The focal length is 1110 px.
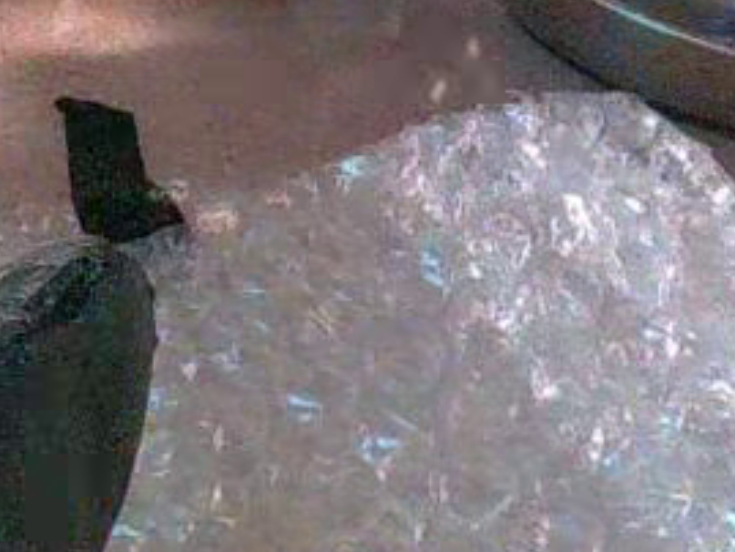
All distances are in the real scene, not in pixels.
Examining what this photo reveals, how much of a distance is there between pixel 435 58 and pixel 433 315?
0.401ft

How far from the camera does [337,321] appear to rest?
157mm

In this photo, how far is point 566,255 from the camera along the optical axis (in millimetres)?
164

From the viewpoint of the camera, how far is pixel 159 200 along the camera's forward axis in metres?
0.205

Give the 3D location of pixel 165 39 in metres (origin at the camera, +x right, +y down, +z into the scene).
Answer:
(-0.046, -0.054, 0.250)

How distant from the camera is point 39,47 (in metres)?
0.239

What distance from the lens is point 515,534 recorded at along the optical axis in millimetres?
127

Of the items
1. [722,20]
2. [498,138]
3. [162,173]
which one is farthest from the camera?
[722,20]

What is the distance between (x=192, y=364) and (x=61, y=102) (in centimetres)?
9.4

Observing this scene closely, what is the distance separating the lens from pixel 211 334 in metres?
0.154

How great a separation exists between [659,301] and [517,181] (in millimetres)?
34

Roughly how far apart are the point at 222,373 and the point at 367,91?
11.5 cm

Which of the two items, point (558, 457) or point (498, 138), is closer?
point (558, 457)

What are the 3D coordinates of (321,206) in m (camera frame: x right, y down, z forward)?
(-0.008, -0.012, 0.181)

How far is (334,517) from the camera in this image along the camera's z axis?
0.130 metres

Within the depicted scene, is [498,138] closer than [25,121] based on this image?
Yes

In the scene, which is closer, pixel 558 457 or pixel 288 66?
pixel 558 457

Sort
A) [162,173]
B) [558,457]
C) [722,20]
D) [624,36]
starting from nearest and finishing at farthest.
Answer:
[558,457] < [162,173] < [624,36] < [722,20]

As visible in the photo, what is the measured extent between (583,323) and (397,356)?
27mm

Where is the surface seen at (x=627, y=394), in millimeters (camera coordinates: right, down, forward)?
(34, 16, 142)

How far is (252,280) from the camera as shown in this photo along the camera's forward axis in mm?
165

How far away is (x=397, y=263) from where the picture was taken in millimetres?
165

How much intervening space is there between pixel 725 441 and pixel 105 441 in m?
0.080
